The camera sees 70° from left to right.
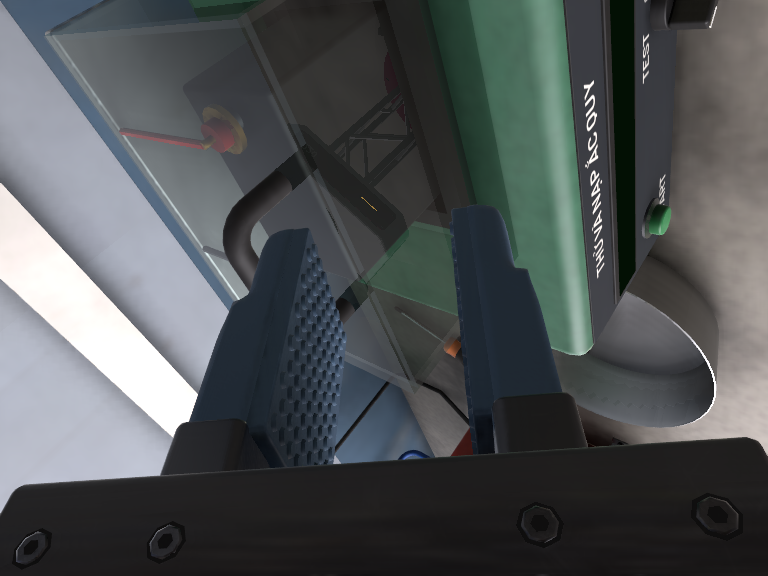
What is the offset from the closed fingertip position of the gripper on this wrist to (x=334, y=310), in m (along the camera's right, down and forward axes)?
(-0.014, 0.007, 0.004)

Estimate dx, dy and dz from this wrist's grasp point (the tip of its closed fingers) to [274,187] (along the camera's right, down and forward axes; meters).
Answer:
(-0.043, -0.035, 0.069)

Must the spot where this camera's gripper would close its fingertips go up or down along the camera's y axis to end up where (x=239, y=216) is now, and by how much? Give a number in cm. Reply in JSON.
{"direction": "up", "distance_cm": 2.4}

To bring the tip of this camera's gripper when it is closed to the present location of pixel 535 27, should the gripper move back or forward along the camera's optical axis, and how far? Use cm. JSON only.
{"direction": "forward", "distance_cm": 9.4}

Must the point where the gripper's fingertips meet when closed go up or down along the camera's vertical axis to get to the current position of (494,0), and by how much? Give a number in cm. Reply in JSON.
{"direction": "up", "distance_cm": 11.8}

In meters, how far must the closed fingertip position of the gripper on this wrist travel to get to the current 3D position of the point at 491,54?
0.161

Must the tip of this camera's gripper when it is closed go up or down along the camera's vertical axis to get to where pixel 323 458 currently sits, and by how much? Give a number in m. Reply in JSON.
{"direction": "down", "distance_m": 0.036}

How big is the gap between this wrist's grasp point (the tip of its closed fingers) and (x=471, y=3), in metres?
0.162

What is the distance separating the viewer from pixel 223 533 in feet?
0.210

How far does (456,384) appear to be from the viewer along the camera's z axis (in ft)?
3.108

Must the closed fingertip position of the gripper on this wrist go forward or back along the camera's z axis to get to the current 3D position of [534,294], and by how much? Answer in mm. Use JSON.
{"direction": "back", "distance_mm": 38}

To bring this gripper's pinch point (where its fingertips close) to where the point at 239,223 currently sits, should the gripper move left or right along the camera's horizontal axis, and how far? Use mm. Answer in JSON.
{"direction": "left", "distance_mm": 53}

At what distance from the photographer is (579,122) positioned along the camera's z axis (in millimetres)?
260

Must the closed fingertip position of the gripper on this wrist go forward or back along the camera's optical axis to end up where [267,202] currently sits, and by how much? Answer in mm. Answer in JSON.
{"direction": "forward", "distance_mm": 68}

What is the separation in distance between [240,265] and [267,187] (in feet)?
0.099

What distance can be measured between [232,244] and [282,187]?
2.8cm

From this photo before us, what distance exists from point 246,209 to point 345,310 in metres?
0.072

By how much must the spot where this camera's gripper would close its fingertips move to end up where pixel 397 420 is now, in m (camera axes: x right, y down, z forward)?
(0.027, 0.290, 1.051)

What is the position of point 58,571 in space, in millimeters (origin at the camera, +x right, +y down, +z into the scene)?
(-38, 33, 64)

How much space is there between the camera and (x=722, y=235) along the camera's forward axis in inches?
17.02
